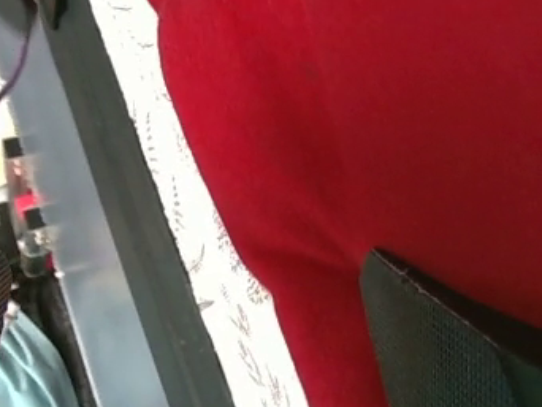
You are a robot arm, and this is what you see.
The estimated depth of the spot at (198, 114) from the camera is 175 mm.
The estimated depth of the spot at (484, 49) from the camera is 102 mm.
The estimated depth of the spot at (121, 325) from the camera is 500 mm.
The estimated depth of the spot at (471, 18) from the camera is 101 mm.
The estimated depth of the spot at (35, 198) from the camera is 837 mm.
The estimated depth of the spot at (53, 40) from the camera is 462 mm.
